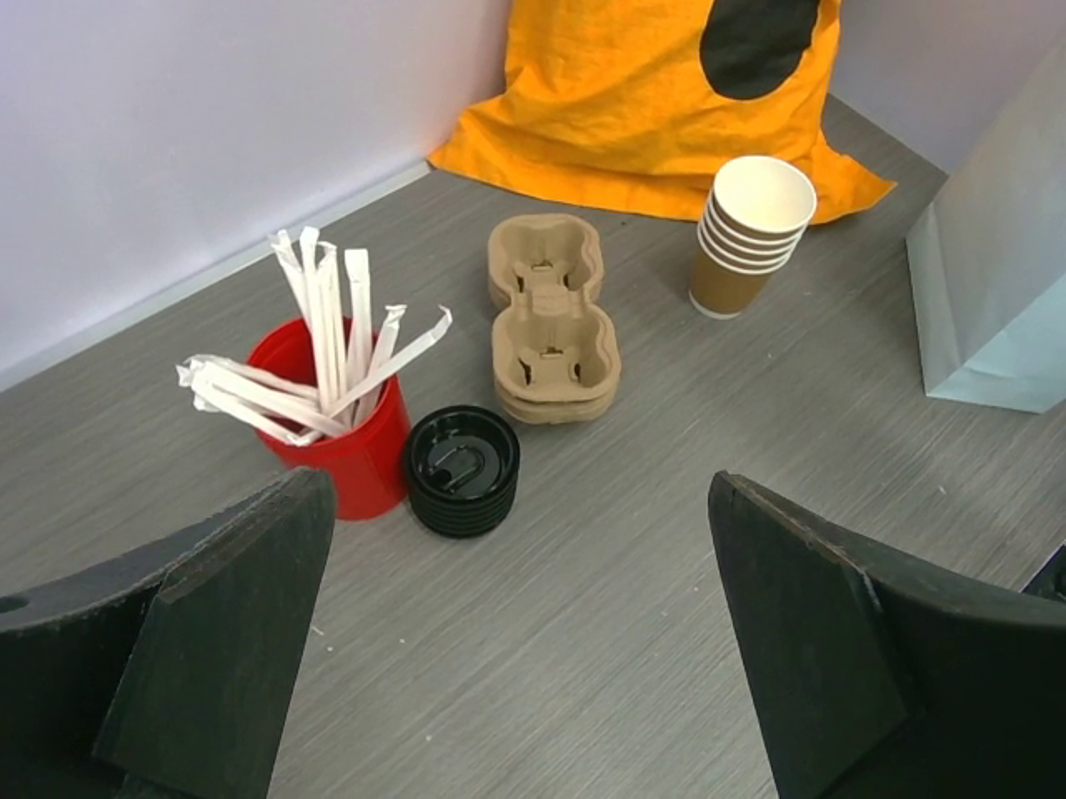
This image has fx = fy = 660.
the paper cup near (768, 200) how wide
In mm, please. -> 89
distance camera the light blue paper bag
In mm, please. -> 564
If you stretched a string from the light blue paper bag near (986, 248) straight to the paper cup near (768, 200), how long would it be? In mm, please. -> 199
